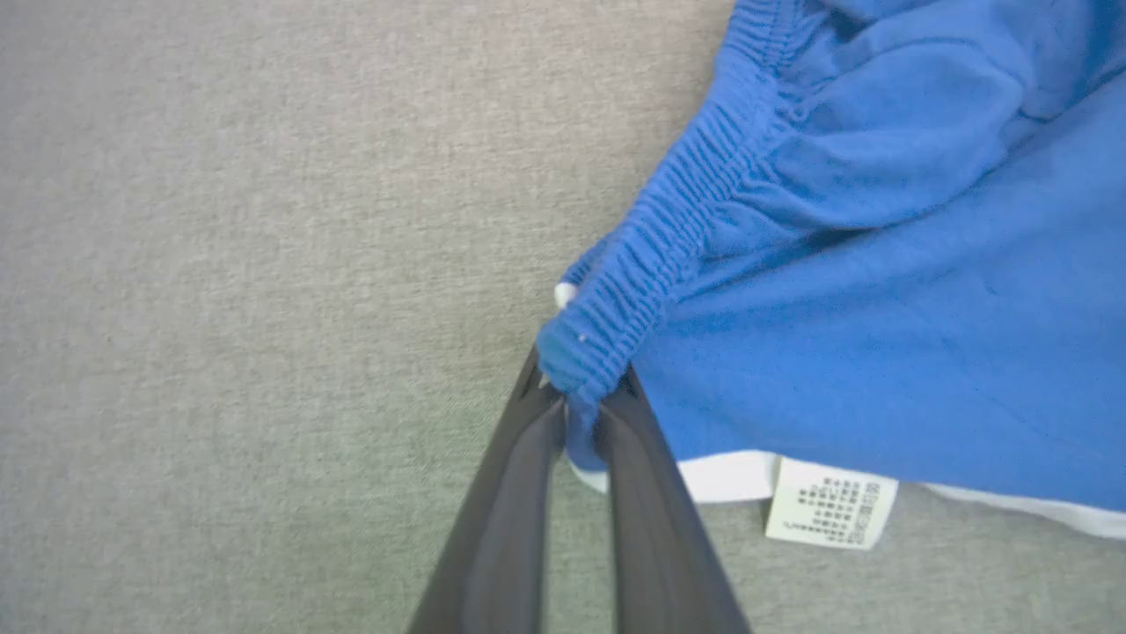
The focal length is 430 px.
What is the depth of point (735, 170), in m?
0.122
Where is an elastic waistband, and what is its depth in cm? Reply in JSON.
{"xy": [676, 221], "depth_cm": 11.4}
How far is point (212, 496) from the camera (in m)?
0.124
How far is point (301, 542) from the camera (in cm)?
11.9
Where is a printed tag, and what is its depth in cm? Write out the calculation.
Position in the image: (831, 516)
Endpoints: (773, 497), (886, 520)
Apparent size = sqrt((886 - 773)^2 + (520 - 497)^2) = 115 px
Real size ≈ 3.0 cm
Distance = focal length * real size / apparent size = 430 * 3.0 / 115 = 11.2 cm
